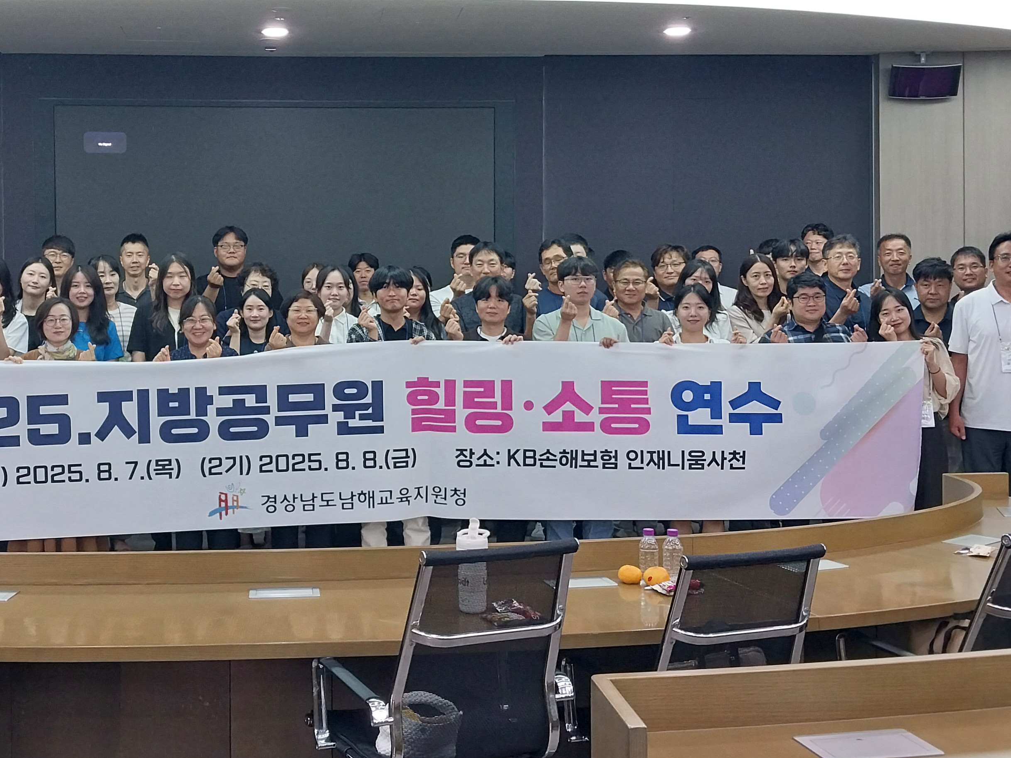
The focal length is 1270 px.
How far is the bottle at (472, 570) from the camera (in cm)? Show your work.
Edges: (472, 518), (470, 614)
Real span: about 26.3 cm
Apparent span = sqrt((472 - 470)^2 + (614 - 518)^2) = 96 px
Depth = focal length * real span / apparent span = 1270 * 26.3 / 96 = 347.9 cm
